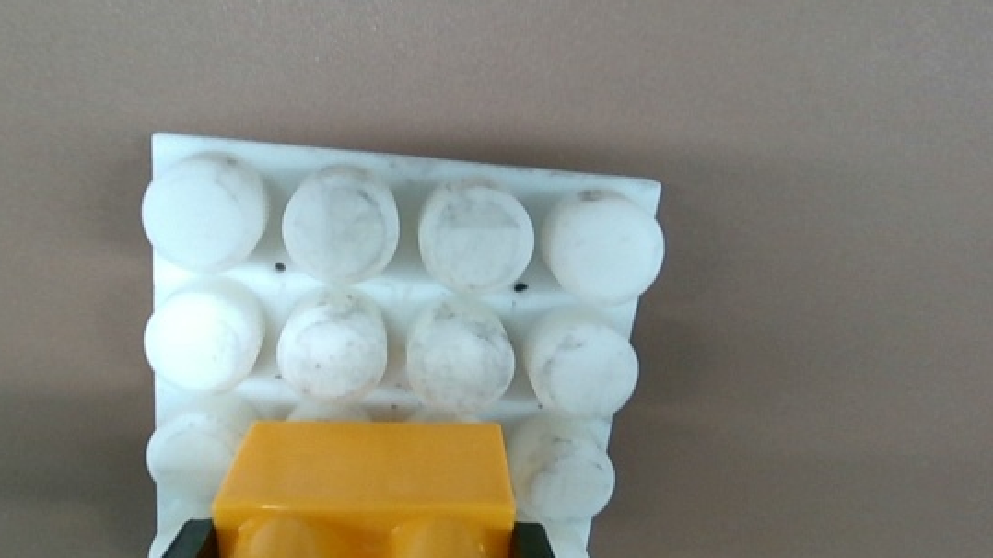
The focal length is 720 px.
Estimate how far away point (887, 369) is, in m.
0.214
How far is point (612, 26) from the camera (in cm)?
17.9
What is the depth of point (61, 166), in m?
0.182
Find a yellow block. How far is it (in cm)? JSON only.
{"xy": [352, 525], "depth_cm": 14.1}
